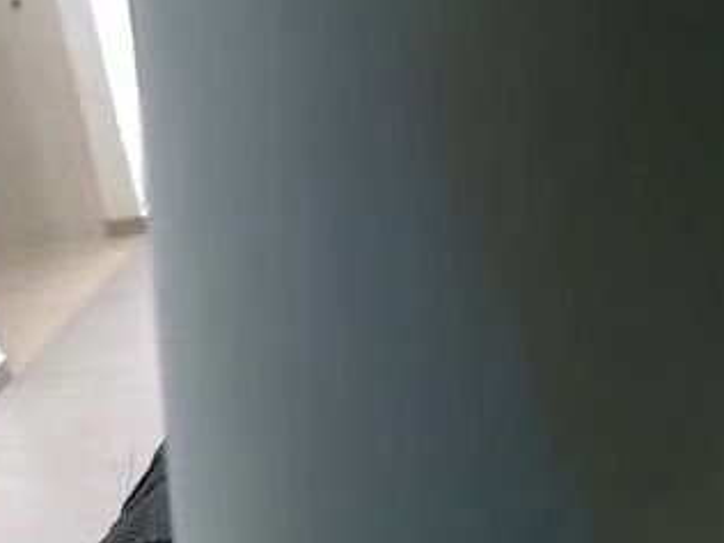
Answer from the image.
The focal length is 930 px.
Prompt: Need depth of the spot at 502,24 from the camera. Report lengths in inches.
Response: 1.7 inches

Prompt: What's the camera depth reading for the spot at 335,514 in inches?
Response: 2.1 inches

Prompt: Check whether the distance from the camera to the spot at 452,8 exceeds 0.8 inches.
Response: Yes

Prompt: For this image, is the spot at 585,200 less than 3 inches away from the camera?
Response: Yes

Prompt: From where this photo was taken, how far away is the spot at 356,193 in inches?
Response: 1.9 inches

